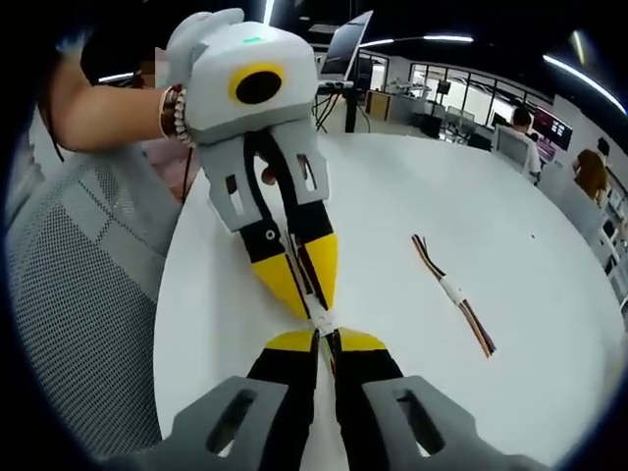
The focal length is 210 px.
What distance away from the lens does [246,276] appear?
0.18 meters

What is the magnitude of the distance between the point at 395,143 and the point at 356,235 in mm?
422

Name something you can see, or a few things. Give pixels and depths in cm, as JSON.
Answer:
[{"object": "white connector joint", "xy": [325, 320], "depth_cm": 13.2}]

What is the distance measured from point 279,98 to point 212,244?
0.581 ft

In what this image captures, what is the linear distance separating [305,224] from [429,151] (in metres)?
0.55

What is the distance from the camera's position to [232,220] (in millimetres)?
117

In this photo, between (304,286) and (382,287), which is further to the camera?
(382,287)

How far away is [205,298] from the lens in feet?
0.54

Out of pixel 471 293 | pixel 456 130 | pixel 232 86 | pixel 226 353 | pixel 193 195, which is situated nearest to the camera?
pixel 232 86

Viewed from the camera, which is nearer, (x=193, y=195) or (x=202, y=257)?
(x=202, y=257)

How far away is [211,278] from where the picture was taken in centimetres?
18.0

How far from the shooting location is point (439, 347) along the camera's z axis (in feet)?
0.45

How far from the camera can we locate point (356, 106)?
0.63 meters

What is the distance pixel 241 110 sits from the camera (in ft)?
0.29

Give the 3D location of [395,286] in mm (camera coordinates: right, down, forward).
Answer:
(70, 45, 183)

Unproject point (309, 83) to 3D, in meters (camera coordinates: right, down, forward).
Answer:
(-0.007, -0.086, 0.092)

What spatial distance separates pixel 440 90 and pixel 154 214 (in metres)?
5.06

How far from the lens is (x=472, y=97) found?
3.38 meters
